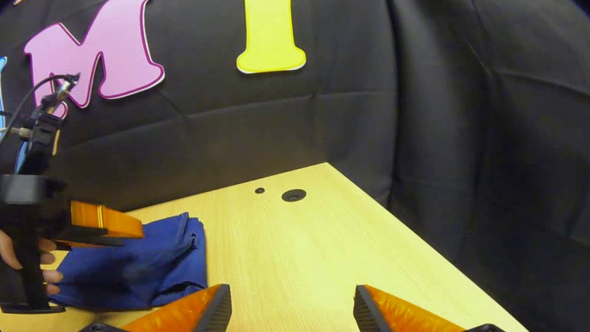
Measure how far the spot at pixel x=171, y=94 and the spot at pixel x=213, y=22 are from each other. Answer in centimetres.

20.9 cm or so.

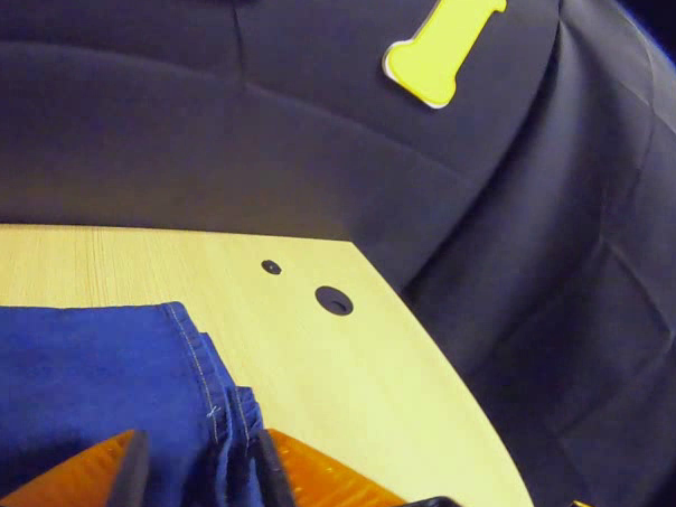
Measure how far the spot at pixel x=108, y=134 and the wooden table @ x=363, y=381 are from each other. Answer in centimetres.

34.4 cm or so.

